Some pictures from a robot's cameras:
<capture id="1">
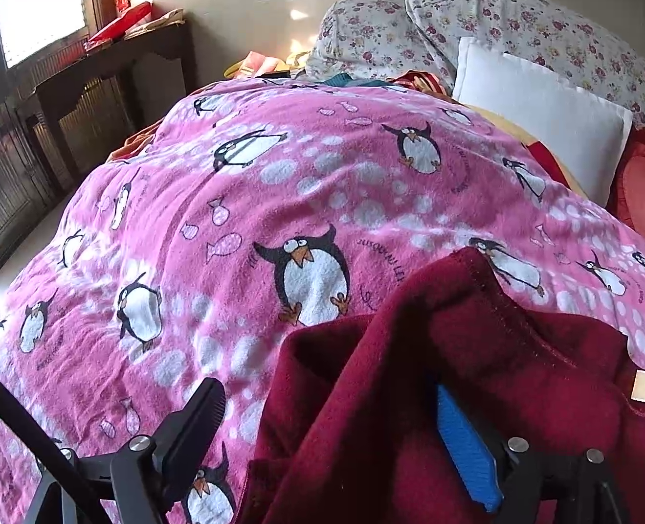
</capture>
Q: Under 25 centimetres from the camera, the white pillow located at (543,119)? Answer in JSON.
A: {"result": false}
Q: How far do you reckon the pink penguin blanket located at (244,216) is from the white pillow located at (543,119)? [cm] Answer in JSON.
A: {"result_cm": 55.5}
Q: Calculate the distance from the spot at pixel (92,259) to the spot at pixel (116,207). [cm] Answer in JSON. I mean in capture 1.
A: {"result_cm": 5.0}
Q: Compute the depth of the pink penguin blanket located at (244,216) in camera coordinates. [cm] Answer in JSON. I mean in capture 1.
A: {"result_cm": 15.7}
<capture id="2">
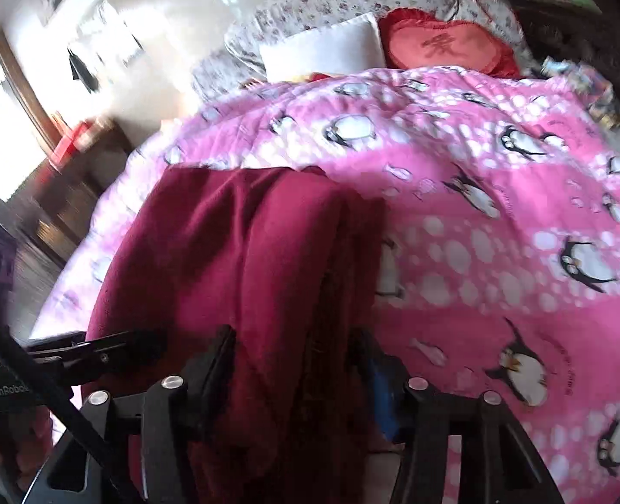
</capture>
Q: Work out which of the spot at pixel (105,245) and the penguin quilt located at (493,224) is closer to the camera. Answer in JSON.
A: {"result": "penguin quilt located at (493,224)"}
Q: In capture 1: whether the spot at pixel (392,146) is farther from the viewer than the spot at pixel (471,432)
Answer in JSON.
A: {"result": true}
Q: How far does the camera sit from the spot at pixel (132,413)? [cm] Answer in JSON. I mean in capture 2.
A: {"result_cm": 5.6}
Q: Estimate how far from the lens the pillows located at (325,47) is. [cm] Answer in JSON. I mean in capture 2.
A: {"result_cm": 62.2}
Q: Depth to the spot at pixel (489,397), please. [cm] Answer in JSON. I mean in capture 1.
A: {"result_cm": 9.9}
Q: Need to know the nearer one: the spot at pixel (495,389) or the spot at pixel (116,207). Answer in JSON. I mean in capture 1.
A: {"result": "spot at pixel (495,389)"}
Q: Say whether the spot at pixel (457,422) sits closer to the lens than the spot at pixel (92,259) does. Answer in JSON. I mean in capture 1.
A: {"result": true}
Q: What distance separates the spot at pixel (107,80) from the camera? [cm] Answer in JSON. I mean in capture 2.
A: {"result_cm": 110.6}
